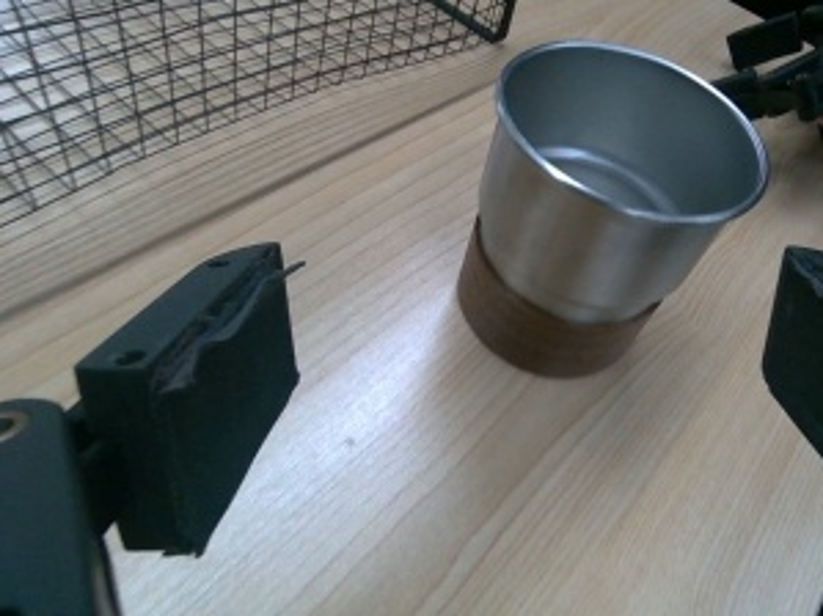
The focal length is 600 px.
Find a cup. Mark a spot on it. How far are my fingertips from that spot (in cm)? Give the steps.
Where the fingertips would meet: at (546, 296), depth ≈ 11.2 cm
Cup: at (612, 204), depth ≈ 14.4 cm
Forward = object depth - fingertip depth = 14.4 - 11.2 = 3.2 cm
Right of the fingertips ≈ 1.9 cm
Down from the fingertips ≈ -2.2 cm
Total distance = √(forward² + right² + down²) = √(3.2² + 1.9² + (-2.2)²) = 4.3 cm
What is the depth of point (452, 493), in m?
0.177
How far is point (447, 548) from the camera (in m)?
0.168
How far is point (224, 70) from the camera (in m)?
0.274
